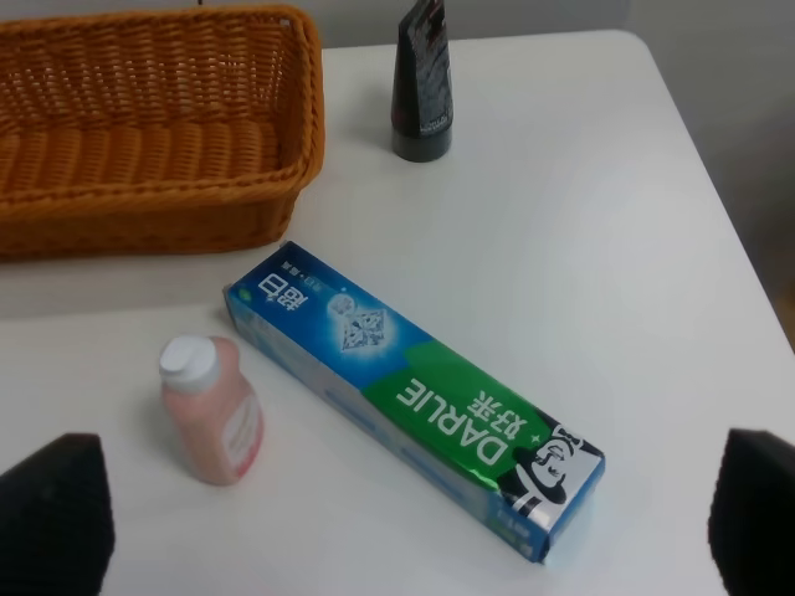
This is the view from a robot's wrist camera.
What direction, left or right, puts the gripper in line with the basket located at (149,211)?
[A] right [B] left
B
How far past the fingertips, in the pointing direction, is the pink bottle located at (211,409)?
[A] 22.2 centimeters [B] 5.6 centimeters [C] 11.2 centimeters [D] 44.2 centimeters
A
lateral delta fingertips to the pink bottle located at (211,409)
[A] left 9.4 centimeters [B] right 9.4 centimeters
A
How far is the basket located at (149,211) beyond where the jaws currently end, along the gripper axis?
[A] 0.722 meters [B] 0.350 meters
B
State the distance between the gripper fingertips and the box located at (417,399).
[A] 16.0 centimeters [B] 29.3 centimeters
B
